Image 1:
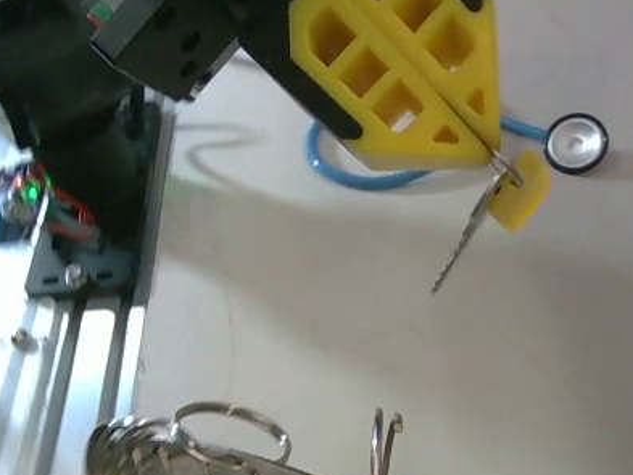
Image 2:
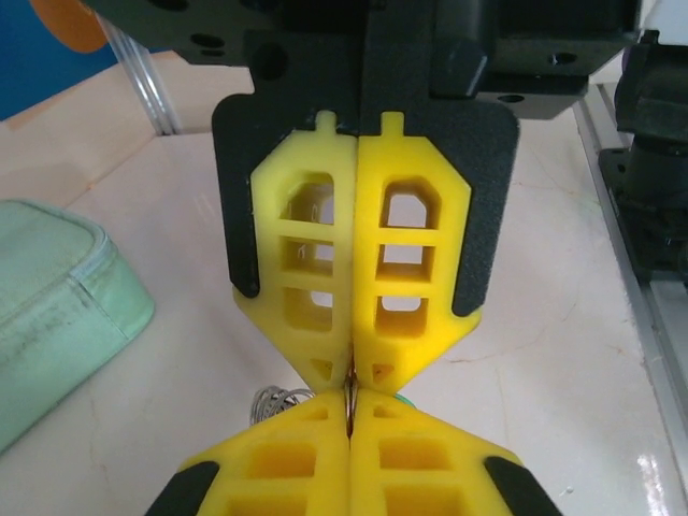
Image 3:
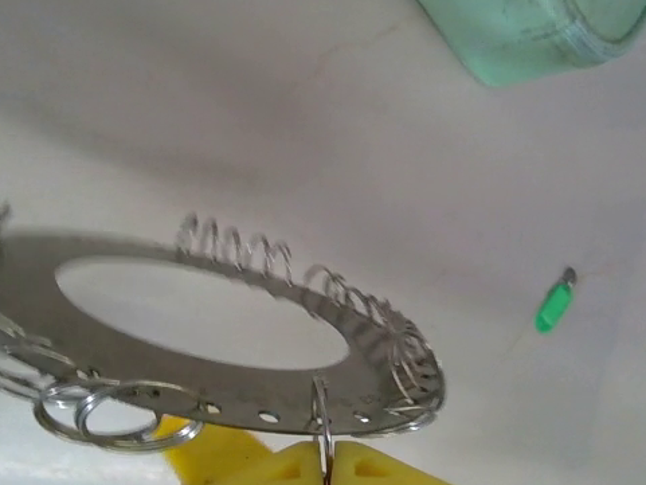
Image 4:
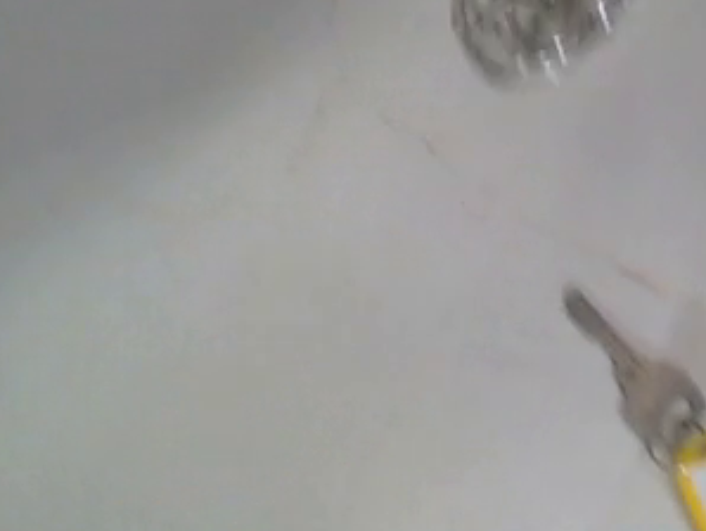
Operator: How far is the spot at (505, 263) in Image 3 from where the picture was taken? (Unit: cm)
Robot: Its depth is about 41.3 centimetres.
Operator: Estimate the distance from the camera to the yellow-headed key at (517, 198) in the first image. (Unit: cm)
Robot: Around 16.6 centimetres.
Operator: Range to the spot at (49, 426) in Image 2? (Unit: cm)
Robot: Depth: 32.4 centimetres.
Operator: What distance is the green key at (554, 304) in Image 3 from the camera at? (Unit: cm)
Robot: It's roughly 44.5 centimetres from the lens.
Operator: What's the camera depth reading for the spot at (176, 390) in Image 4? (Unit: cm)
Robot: Somewhere near 24.8 centimetres.
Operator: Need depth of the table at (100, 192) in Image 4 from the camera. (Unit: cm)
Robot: 26.7 centimetres or so.
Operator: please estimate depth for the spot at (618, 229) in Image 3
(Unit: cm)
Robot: Estimated at 49.7 centimetres.
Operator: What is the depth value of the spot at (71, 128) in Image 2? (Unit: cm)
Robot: About 67.3 centimetres.
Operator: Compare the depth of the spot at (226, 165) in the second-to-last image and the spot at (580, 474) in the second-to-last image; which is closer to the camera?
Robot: That would be the spot at (226, 165) in the second-to-last image.
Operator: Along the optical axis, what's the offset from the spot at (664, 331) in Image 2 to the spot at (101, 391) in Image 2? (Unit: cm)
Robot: It's 5.2 centimetres deeper.
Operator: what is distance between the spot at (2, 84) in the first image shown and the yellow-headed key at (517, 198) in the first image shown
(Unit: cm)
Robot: Best guess: 31.3 centimetres.
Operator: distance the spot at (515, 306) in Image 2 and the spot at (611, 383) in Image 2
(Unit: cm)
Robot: Best guess: 8.3 centimetres.
